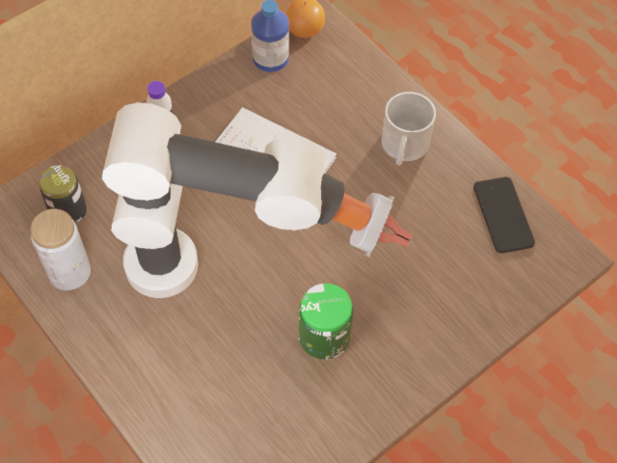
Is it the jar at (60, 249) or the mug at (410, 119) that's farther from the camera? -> The mug
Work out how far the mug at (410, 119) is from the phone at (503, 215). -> 25 centimetres
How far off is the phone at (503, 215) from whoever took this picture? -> 175 centimetres
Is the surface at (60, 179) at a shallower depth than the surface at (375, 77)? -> Yes
